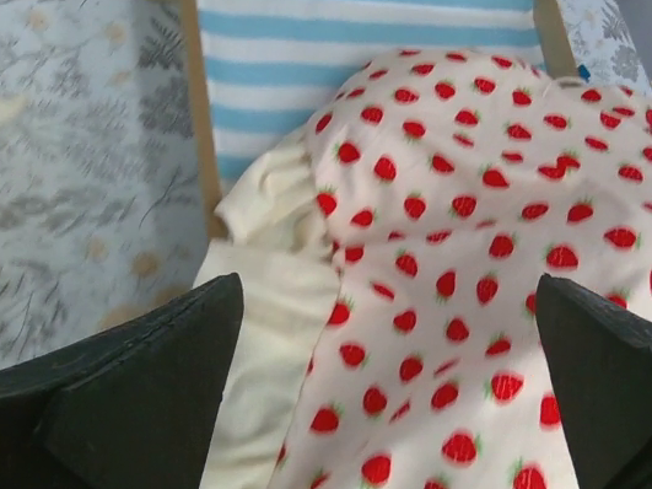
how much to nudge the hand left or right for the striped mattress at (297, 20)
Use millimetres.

Left: 80 millimetres

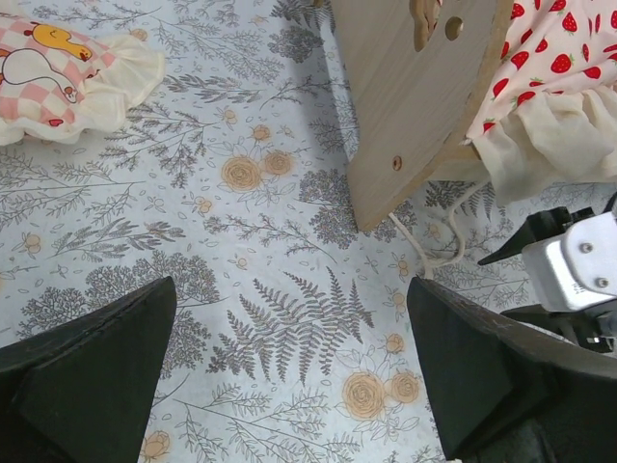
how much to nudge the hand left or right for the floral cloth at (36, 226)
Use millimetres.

Left: 218 millimetres

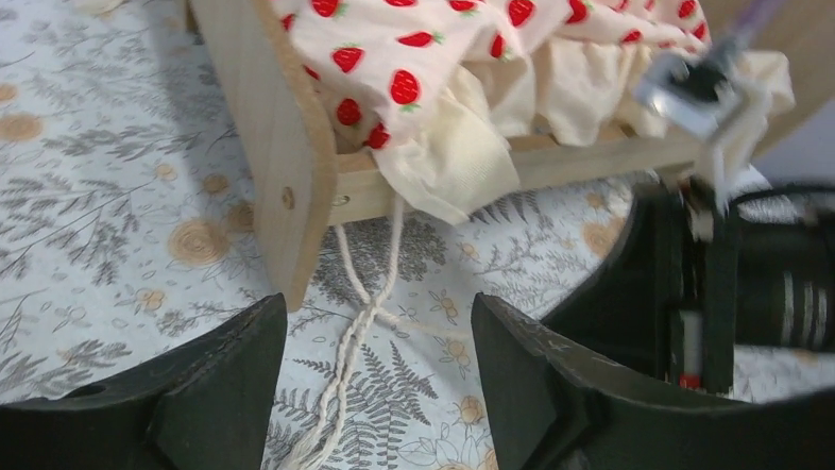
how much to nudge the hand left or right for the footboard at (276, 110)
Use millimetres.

Left: 54 millimetres

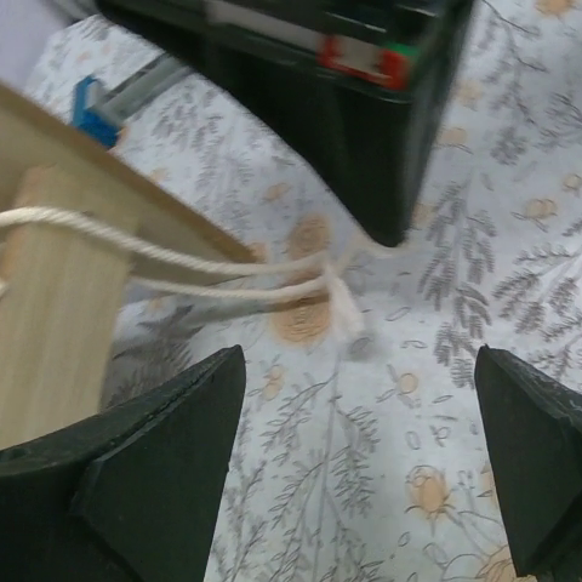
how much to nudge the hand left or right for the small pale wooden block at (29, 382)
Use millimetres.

Left: 124 millimetres

